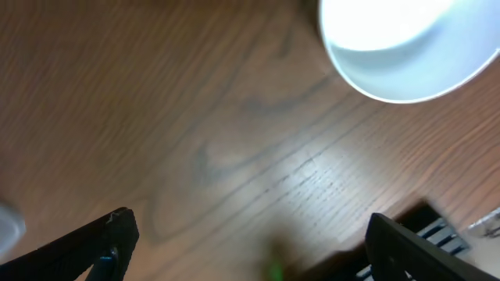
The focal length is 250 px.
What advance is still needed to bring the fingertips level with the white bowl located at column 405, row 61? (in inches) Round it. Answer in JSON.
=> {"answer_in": 5}
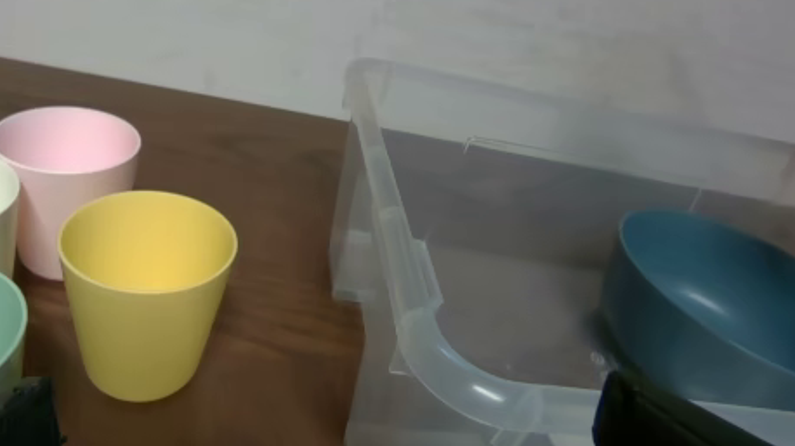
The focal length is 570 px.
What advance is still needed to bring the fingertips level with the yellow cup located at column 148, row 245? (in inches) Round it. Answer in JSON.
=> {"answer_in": 7}
